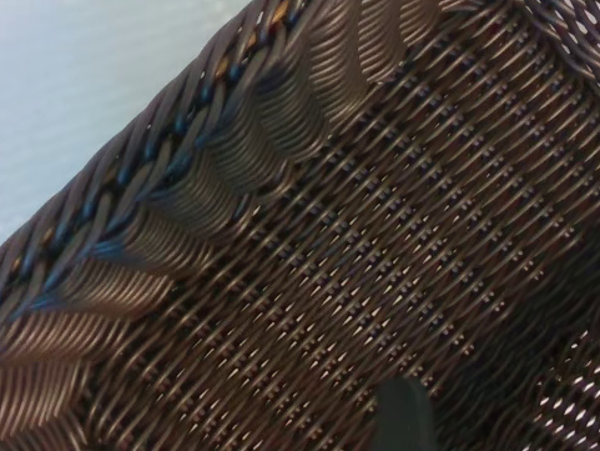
(1) How far off is the surface at column 331, row 260 from whoever took this picture? Report lengths in m. Reply in plain English.
Solution: Close to 0.258 m.
(2) the depth at the surface at column 256, row 419? Report lengths in m. Reply in plain English.
Solution: Approximately 0.257 m.
(3) I'd like the distance from the camera to the surface at column 260, row 297. Report lengths in m. Reply in plain English.
Solution: Its depth is about 0.255 m.
(4) distance the surface at column 392, row 121 and the surface at column 256, row 419
Report lengths in m. Reply in plain English.
Solution: roughly 0.130 m
(5) Camera-to-surface at column 392, row 121 range? Report lengths in m. Reply in plain English.
Solution: Approximately 0.260 m.
(6) Let me check the distance from the surface at column 266, row 430 to the surface at column 162, row 6. Report lengths in m. Reply in plain English.
Solution: Roughly 0.168 m in a straight line.
(7) How much is the distance from the surface at column 322, row 221 to the surface at column 260, row 297? Report lengths in m. Reply in plain English.
Solution: 0.039 m or so.
